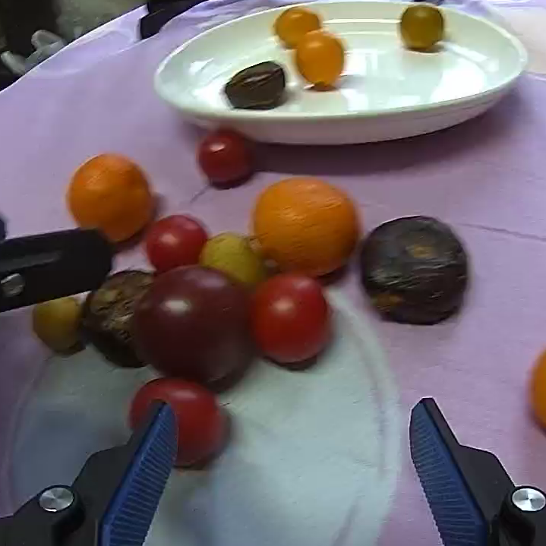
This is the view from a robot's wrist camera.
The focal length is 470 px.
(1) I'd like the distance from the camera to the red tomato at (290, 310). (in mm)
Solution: 159
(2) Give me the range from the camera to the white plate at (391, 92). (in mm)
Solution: 289
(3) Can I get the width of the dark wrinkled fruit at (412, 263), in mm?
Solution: 40
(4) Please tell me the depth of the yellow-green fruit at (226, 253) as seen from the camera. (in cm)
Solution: 18
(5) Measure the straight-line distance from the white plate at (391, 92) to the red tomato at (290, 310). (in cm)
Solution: 20
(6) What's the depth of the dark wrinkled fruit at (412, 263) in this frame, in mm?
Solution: 165
